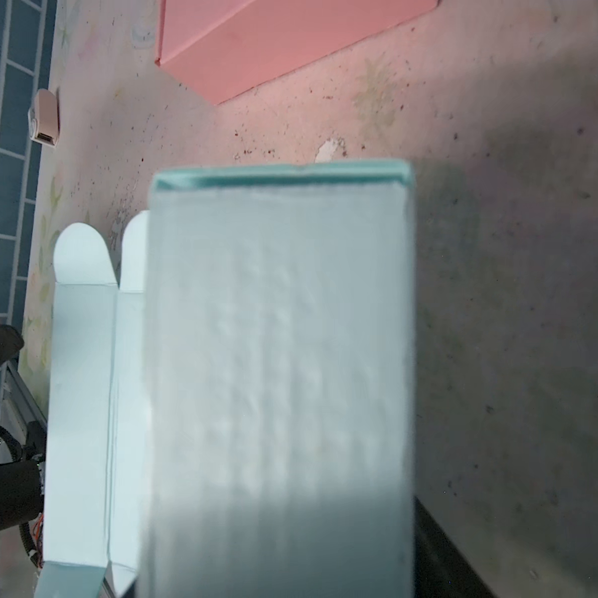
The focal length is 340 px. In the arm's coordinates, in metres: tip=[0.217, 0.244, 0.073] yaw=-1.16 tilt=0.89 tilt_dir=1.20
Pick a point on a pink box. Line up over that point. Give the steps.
Pink box: at (228, 44)
Where the gripper would land: (392, 456)
Gap right in the image ≈ -0.063 m
Gap up in the image ≈ 0.187 m
Image right, in the arm's axes = (cos(yaw), sin(yaw)) = (cos(-1.16), sin(-1.16)) = (0.399, -0.917)
Image up, in the arm's axes = (-sin(yaw), cos(yaw)) = (0.917, 0.399)
Move = gap right · image right + gap up · image up = -0.063 · (0.399, -0.917) + 0.187 · (0.917, 0.399) = (0.146, 0.132) m
Goal = tip + move = (0.217, 0.244) + (0.146, 0.132) = (0.363, 0.376) m
Length of the move = √(0.146² + 0.132²) = 0.197 m
Lined up before the move (within 0.02 m)? 0.197 ≥ 0.02, so no
